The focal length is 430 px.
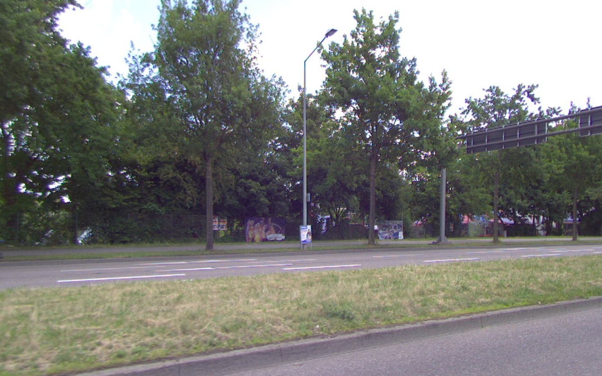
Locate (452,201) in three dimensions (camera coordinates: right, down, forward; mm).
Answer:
(14398, 1225, 40981)

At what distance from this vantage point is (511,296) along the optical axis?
656cm

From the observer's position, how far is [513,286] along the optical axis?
726 cm

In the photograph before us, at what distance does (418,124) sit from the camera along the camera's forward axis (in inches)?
845

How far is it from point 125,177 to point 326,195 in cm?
1320

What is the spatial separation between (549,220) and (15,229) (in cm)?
5728

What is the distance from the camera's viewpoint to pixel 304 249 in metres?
20.6

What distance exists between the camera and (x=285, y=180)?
96.6 feet

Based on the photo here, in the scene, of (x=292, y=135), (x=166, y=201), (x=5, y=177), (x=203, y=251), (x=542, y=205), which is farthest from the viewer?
(x=542, y=205)

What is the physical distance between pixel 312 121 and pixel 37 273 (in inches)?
903

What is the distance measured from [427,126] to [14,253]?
19795 mm

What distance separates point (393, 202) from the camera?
36109 millimetres

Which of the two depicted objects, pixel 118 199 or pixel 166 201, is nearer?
pixel 118 199

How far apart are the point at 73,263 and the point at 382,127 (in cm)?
1728

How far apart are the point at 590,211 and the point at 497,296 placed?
5586 cm

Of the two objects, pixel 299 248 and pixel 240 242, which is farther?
pixel 240 242

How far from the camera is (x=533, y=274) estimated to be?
336 inches

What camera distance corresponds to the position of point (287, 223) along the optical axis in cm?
3244

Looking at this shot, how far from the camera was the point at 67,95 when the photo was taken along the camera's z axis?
1645 cm

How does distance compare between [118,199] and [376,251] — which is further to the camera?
[118,199]

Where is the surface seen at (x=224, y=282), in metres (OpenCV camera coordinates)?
(-1.26, 1.51, 7.06)

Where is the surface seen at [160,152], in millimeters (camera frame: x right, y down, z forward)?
(-7818, -1893, 24149)

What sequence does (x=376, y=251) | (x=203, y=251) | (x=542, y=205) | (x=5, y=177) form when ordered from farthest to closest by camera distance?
1. (x=542, y=205)
2. (x=5, y=177)
3. (x=376, y=251)
4. (x=203, y=251)
